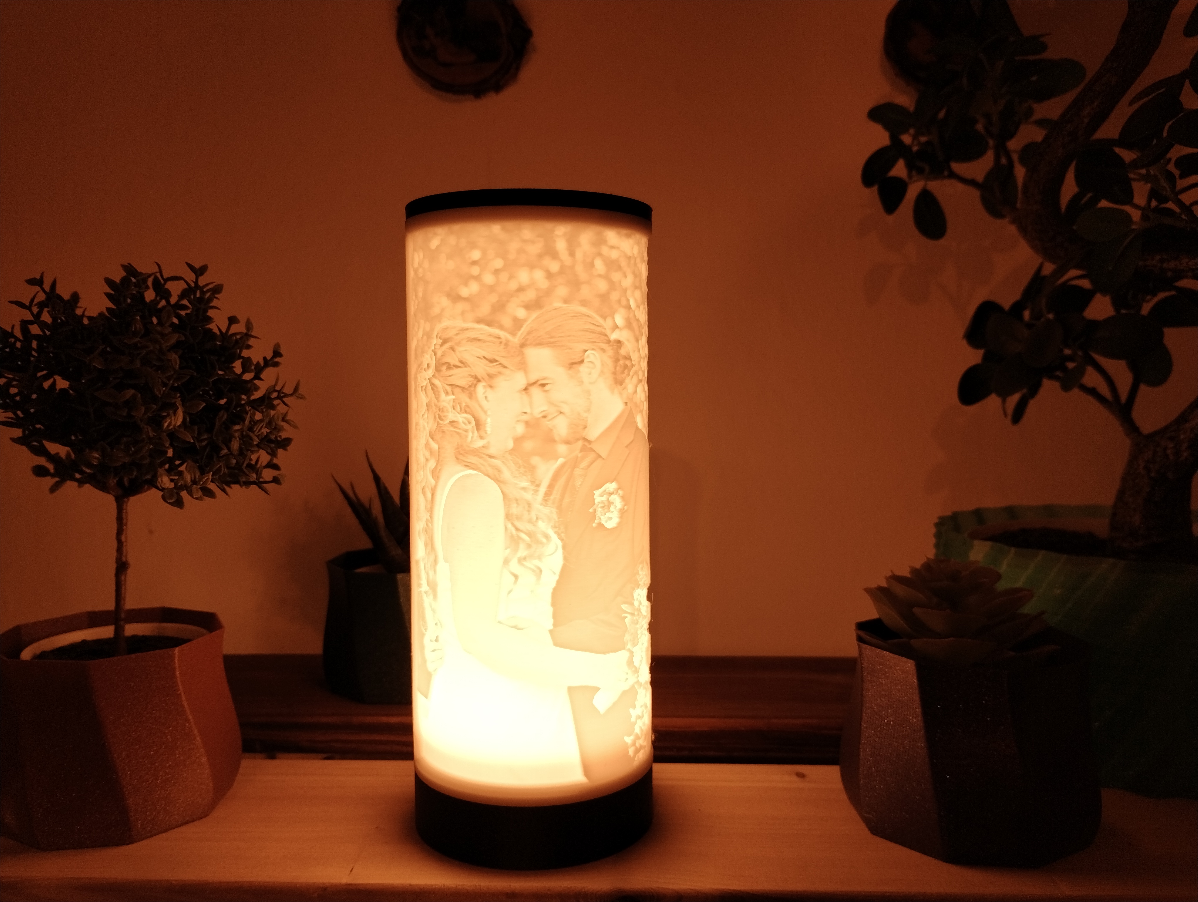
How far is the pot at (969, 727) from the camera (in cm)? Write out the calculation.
Edge pixels: (840, 753), (1094, 752)
Actual size ≈ 9.3 cm
Apparent size = √((1094 − 840)² + (753 − 752)²) = 254 px
Focal length ≈ 970 px
Depth = focal length × actual size ÷ apparent size = 970 × 9.3 ÷ 254 = 35.5 cm
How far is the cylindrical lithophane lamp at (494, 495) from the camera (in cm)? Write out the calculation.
Edge pixels: (528, 188), (533, 867)
Actual size ≈ 24.5 cm
Apparent size = √((533 − 528)² + (867 − 188)²) = 679 px
Depth = focal length × actual size ÷ apparent size = 970 × 24.5 ÷ 679 = 35.0 cm
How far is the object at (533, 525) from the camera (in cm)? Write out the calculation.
Edge pixels: (528, 187), (533, 866)
Actual size ≈ 24.5 cm
Apparent size = √((533 − 528)² + (866 − 187)²) = 679 px
Depth = focal length × actual size ÷ apparent size = 970 × 24.5 ÷ 679 = 35.0 cm
